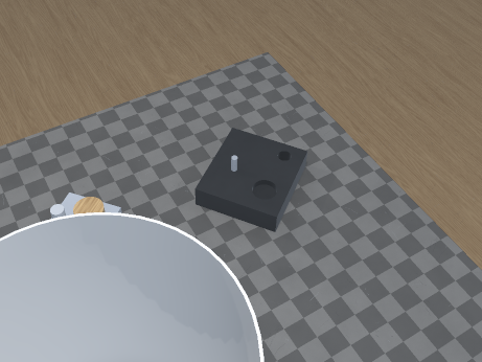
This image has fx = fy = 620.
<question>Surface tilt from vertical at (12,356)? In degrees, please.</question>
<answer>11</answer>
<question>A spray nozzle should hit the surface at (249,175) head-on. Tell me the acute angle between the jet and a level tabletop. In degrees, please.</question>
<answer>90</answer>
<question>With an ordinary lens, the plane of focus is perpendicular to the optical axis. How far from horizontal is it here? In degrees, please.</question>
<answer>40</answer>
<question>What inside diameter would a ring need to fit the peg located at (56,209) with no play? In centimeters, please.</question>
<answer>1.5</answer>
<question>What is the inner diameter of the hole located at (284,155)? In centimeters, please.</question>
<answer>1.7</answer>
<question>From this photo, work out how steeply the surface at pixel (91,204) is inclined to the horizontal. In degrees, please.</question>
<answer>0</answer>
